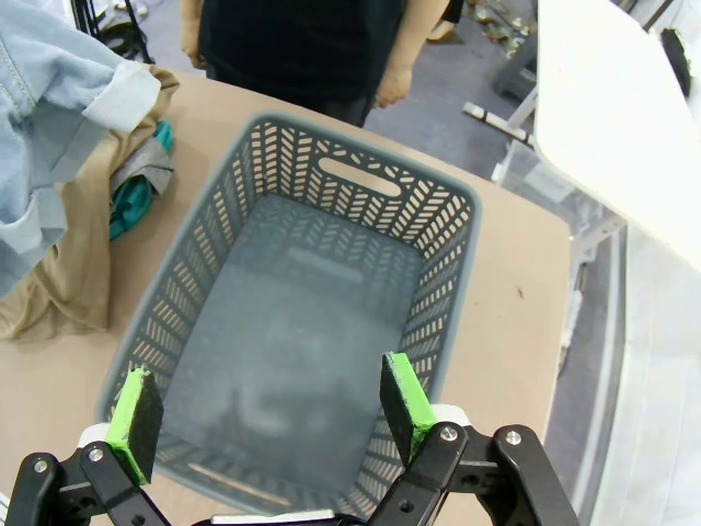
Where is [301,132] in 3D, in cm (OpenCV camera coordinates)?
(-4.4, -12.5, 34.1)

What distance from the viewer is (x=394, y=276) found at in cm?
42.9

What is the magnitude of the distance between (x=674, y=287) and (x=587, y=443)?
708 mm

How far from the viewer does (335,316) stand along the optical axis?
402mm

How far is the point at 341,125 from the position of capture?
49.6 cm

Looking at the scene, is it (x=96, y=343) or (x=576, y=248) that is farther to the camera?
(x=576, y=248)

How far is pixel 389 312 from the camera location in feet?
1.354

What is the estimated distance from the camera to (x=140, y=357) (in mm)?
269

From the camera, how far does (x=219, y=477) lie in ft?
0.875

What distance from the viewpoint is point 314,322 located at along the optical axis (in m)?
0.396

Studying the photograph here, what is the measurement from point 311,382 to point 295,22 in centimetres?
47.9

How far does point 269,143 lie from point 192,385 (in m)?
0.242

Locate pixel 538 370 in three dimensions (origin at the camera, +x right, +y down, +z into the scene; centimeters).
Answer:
(21.7, 11.5, 41.8)

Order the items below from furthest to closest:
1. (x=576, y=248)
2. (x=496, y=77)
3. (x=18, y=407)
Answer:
(x=496, y=77), (x=576, y=248), (x=18, y=407)

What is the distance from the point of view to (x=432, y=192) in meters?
0.355

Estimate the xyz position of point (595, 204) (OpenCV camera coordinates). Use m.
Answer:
(1.194, -0.329, 1.676)

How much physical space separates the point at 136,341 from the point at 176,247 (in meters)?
0.075

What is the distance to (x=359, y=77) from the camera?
0.581 meters

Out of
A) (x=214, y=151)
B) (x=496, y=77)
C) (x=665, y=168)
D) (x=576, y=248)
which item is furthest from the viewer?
(x=496, y=77)

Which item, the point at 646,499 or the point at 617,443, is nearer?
the point at 646,499

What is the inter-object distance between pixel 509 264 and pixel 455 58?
191.5 cm

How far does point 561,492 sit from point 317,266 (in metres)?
0.358

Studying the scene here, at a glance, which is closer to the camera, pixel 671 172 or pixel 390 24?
pixel 390 24
